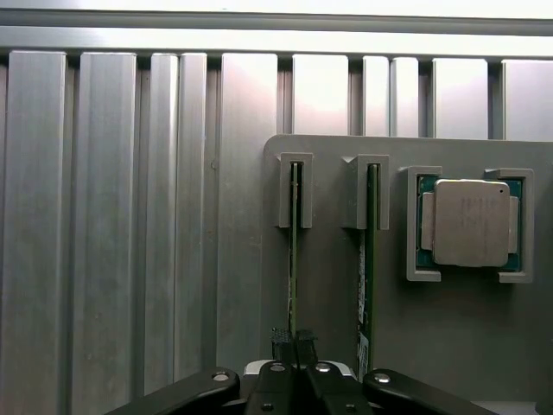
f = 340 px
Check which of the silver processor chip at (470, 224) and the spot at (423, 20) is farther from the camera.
The more distant is the spot at (423, 20).

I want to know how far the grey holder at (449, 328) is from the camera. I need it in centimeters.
Estimated at 18.0 centimeters.

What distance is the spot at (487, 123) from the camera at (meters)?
It's about 0.190 meters away.

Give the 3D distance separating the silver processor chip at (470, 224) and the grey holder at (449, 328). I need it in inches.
~2.3 inches

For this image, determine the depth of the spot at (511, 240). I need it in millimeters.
Roughly 169 millimeters from the viewpoint.

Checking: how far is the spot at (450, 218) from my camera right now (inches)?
Estimated at 6.6 inches.

